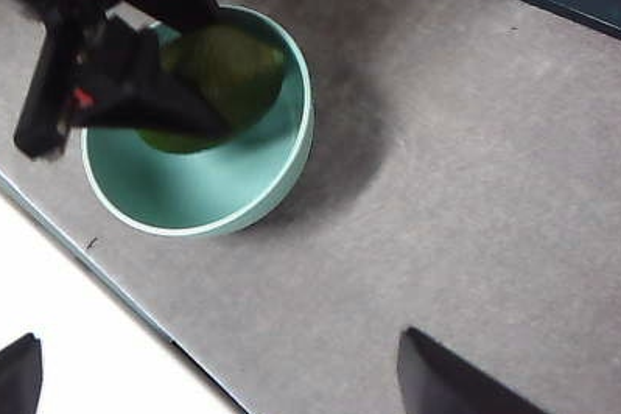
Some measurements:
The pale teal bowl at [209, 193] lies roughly 9.9 in from the fingertips.
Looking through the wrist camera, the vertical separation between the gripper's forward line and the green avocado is 0.4 in up.
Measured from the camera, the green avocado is 12.5 in away.
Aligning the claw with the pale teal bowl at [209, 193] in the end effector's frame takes 0.2 in left and 2.7 in down.
